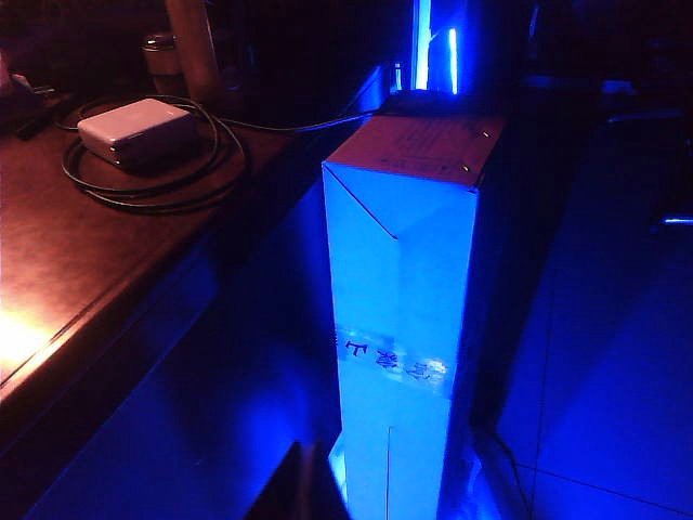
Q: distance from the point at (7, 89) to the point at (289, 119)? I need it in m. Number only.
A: 0.327
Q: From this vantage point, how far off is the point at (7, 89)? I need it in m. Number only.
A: 0.548
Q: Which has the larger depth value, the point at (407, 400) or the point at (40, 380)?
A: point at (407, 400)
